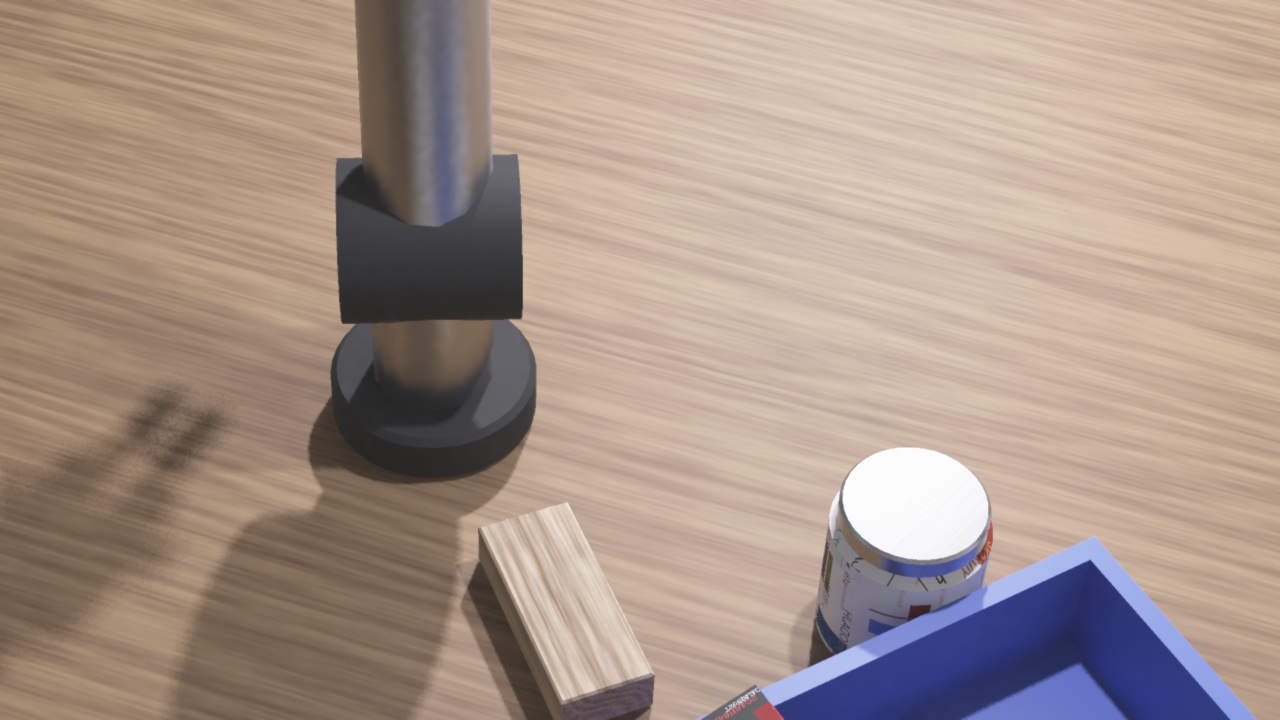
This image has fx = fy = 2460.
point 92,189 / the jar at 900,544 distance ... 0.63m
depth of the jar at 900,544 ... 1.30m
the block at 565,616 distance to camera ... 1.36m
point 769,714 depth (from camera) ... 1.23m
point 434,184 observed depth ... 1.34m
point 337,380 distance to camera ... 1.47m
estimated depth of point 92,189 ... 1.62m
